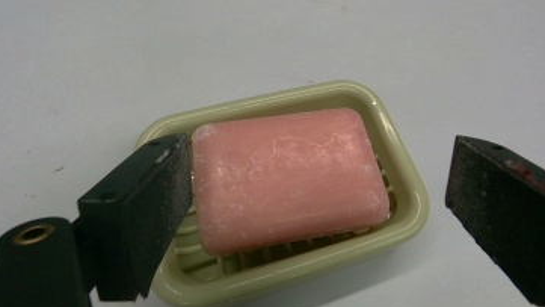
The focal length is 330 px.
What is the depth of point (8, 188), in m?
0.16
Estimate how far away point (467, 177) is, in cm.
8.7
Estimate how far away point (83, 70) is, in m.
0.20
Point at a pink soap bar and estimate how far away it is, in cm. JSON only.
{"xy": [292, 177], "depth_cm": 12.9}
